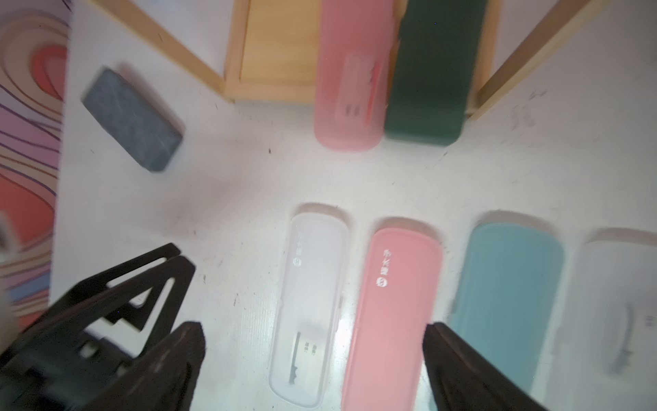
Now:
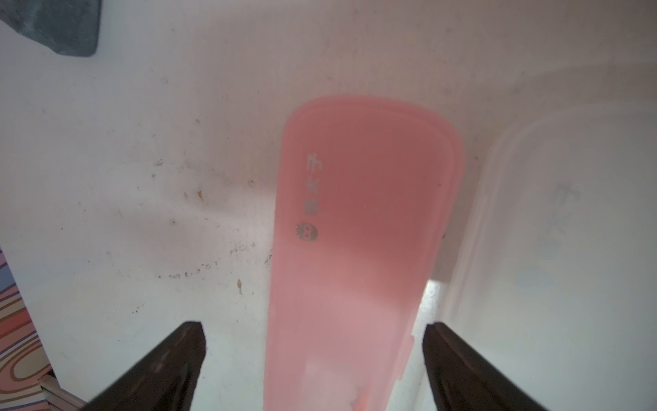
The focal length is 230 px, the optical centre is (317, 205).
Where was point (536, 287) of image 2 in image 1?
[317, 269]
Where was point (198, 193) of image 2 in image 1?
[200, 229]
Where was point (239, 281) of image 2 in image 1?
[210, 272]
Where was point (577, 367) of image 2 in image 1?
[332, 301]
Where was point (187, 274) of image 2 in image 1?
hidden
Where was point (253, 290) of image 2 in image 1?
[216, 277]
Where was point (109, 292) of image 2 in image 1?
hidden
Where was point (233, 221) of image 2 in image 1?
[213, 242]
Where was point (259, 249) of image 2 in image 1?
[222, 255]
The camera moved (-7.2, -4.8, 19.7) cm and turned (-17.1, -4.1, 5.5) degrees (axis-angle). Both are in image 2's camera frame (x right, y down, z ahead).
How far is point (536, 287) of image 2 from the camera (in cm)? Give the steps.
In image 1: (317, 269)
Lens distortion: small
Without the rotation = (317, 269) rotated by (17.1, 4.1, -5.5) degrees = (336, 198)
Shift in x = 336 - 536 = -200 px
Pixels from centre = 336 - 317 = 19 px
Depth = (focal length * move right - pixels from centre * move ahead) / shift = (230 * (-7.2) - 19 * 19.7) / (-200) = (-1656 - 374.3) / (-200) = -2030.3 / (-200) = 10.2 cm
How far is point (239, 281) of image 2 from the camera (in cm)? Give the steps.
In image 1: (210, 272)
Lens distortion: small
Without the rotation = (210, 272) rotated by (17.1, 4.1, -5.5) degrees = (237, 209)
Shift in y = 209 - 281 = -72 px
Pixels from centre = 209 - 205 = 4 px
Depth = (focal length * move down - pixels from centre * move ahead) / shift = (230 * (-4.8) - 4 * 19.7) / (-72) = (-1104 - 78.8) / (-72) = -1182.8 / (-72) = 16.4 cm
